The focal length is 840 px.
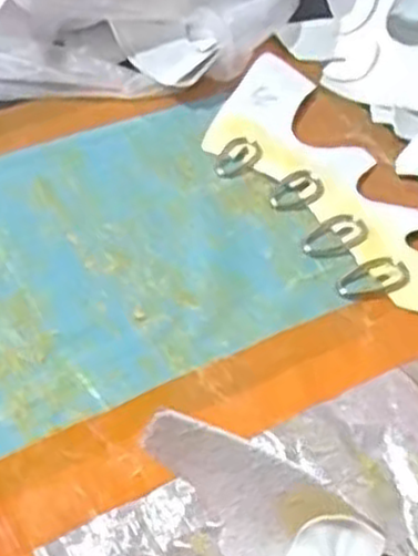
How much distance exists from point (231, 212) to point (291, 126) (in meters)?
0.08

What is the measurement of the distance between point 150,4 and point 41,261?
21.5cm

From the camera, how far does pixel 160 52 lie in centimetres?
53.1

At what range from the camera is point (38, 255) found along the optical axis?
1.309 ft

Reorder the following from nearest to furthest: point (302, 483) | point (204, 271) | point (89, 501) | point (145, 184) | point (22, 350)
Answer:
point (302, 483), point (89, 501), point (22, 350), point (204, 271), point (145, 184)

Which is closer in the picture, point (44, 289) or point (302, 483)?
point (302, 483)

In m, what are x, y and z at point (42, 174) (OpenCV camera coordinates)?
(-0.088, -0.054, 0.437)

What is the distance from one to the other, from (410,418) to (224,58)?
26.2 cm

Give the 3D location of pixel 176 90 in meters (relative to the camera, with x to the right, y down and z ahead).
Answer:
(-0.020, -0.111, 0.503)

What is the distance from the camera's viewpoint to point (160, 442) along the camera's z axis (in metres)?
0.22

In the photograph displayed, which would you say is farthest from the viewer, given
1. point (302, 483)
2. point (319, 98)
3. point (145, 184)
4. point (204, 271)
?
point (319, 98)

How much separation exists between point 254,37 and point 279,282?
0.20m

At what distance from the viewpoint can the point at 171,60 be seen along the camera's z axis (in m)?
0.53

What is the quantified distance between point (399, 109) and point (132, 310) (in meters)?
0.21

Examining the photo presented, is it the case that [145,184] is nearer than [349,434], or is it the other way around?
[349,434]

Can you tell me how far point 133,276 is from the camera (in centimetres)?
39.6

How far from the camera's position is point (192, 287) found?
39.2 centimetres

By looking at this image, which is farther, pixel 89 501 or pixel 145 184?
pixel 145 184

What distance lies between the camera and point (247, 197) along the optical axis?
44.3 cm

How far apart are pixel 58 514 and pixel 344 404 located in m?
0.12

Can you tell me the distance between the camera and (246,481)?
0.723 feet

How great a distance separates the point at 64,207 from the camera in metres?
0.42

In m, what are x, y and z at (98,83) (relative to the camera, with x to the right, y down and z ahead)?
(-0.066, -0.115, 0.498)
